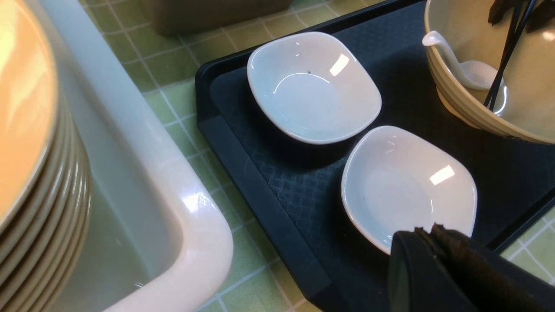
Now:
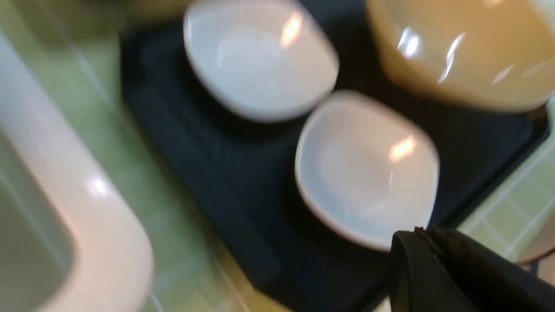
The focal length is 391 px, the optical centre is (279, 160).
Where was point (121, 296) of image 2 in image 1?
[213, 272]
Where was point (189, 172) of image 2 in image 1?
[249, 192]
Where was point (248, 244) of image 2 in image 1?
[300, 256]
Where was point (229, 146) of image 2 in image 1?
[283, 171]
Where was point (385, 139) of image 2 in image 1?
[426, 168]
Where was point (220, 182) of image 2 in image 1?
[275, 201]
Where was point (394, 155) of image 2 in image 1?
[435, 182]
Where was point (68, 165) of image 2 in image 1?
[175, 174]
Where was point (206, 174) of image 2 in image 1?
[264, 194]
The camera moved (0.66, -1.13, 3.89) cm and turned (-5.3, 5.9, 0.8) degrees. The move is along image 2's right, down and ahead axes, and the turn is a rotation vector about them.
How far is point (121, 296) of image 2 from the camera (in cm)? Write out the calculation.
Match in image 1: (213, 272)
Lens distortion: small
Without the rotation = (213, 272) rotated by (5.3, -5.9, -0.8) degrees = (174, 237)
Disparity in y = 237 - 296 = -59 px
Pixels from centre = 237 - 160 = 77 px
Depth = (focal length * move down - pixels from centre * move ahead) / disparity = (391 * (-1.13) - 77 * 3.89) / (-59) = (-441.83 - 299.53) / (-59) = -741.36 / (-59) = 12.6 cm
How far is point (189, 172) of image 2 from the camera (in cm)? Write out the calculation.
Match in image 1: (249, 192)
Lens distortion: small
Without the rotation = (249, 192) rotated by (5.3, -5.9, -0.8) degrees = (208, 157)
Disparity in x = 208 - 189 = 19 px
Pixels from centre = 208 - 279 = -71 px
Depth = (focal length * move right - pixels from centre * move ahead) / disparity = (391 * 0.66 - (-71) * 3.89) / 19 = (258.06 - (-276.19)) / 19 = 534.25 / 19 = 28.1 cm
